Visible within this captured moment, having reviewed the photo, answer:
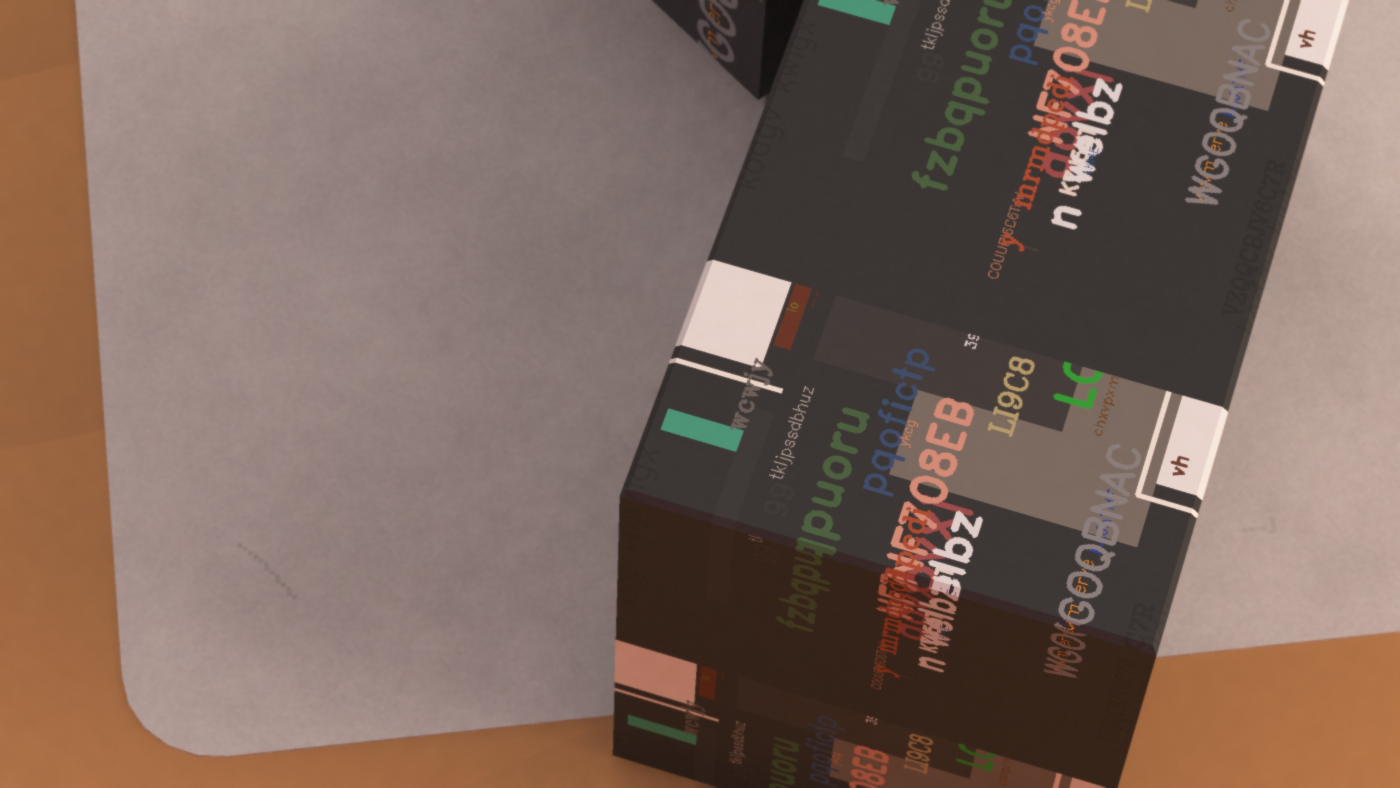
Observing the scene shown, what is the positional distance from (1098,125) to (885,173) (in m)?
0.028

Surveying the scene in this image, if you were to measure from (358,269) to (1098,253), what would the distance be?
0.421ft

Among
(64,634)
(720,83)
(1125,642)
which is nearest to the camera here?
(1125,642)

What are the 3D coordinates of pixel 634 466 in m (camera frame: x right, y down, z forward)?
(-0.008, 0.009, 0.484)

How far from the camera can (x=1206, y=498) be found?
57.0cm

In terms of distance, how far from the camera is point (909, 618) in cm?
48.6

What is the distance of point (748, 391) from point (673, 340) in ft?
0.301

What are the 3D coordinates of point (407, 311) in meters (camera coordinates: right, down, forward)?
(-0.041, -0.012, 0.581)

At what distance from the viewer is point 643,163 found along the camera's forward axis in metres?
0.594

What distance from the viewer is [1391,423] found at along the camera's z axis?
0.577 metres

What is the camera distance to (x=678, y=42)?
23.79 inches

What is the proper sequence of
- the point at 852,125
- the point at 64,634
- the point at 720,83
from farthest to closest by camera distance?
the point at 720,83
the point at 64,634
the point at 852,125

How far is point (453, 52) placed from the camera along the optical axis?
60.2 cm

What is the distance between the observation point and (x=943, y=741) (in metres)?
0.512

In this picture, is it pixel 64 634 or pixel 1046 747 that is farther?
pixel 64 634

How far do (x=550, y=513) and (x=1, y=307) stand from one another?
0.276 feet

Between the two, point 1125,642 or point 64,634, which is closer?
point 1125,642

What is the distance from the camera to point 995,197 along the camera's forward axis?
503 millimetres

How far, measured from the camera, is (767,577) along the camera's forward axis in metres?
0.489

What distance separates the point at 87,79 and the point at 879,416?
0.536 feet

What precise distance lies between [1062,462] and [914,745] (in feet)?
0.163

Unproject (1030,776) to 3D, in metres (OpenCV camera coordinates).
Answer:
(0.041, 0.048, 0.513)
